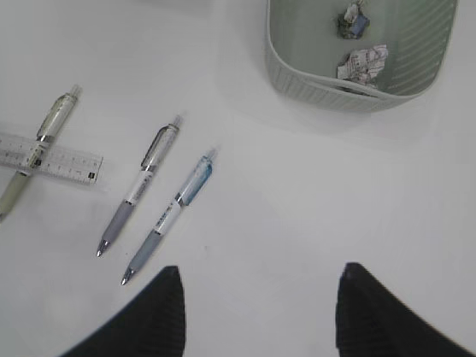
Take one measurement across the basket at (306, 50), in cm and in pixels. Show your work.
Real size ≈ 15.0 cm
Opposite edges: (266, 55), (444, 55)
Size in pixels = 444 - 266 = 178 px
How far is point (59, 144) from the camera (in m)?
0.399
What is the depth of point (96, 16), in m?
0.418
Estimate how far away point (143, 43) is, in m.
0.419
